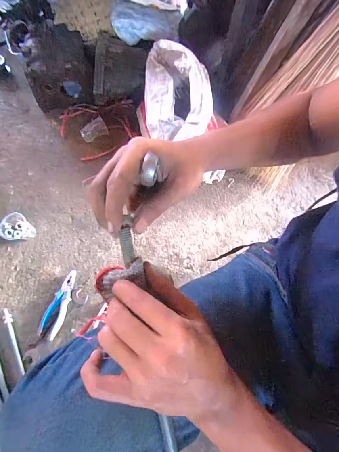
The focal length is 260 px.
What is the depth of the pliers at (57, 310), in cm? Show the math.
Opposite edges: (76, 270), (41, 338)
Actual size across the line of sight ≈ 20.2 cm
Size in the image = √((76 - 41)² + (338 - 270)²) = 76 px
Depth = focal length × actual size / size in the image = 260 × 20.2 / 76 = 69.1 cm
